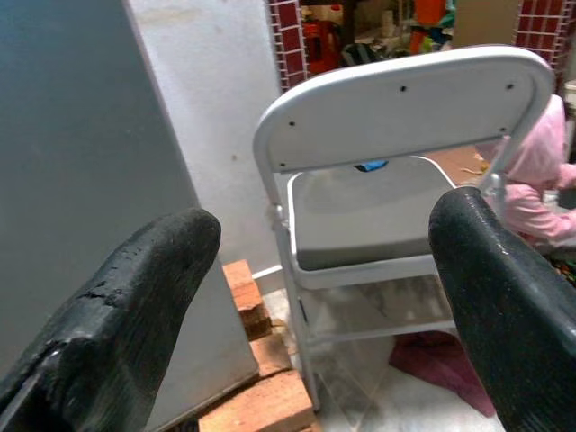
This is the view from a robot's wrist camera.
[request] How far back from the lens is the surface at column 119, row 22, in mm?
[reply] The depth is 392 millimetres.
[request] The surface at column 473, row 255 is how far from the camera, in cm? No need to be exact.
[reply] Estimated at 8 centimetres.
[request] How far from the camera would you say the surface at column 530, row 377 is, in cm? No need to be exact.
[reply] It's roughly 6 centimetres from the lens.
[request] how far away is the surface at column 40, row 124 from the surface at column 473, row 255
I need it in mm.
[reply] They're about 456 millimetres apart.
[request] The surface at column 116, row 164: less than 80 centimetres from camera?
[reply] Yes
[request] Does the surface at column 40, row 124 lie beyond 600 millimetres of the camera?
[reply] No
